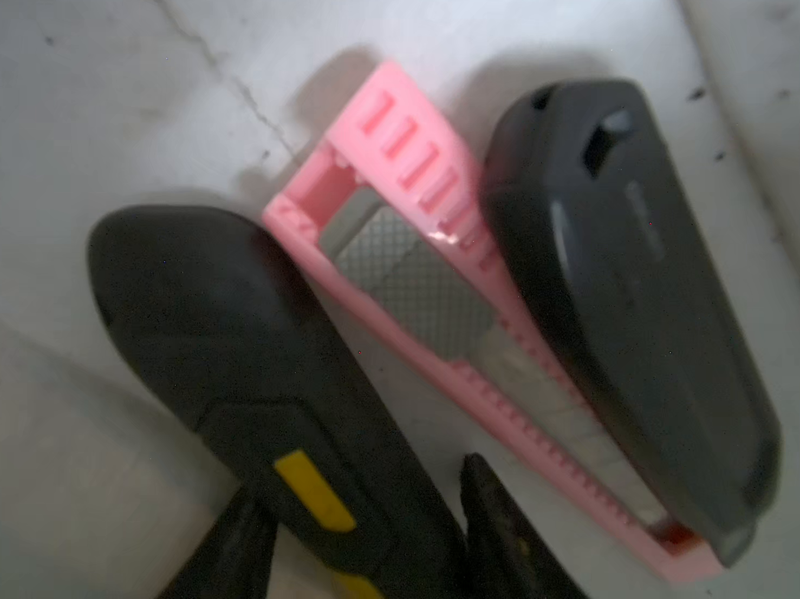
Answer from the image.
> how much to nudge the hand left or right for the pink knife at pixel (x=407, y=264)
0.8cm to the right
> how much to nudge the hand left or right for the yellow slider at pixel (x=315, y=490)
0.9cm to the left
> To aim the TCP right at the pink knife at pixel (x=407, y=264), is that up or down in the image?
up
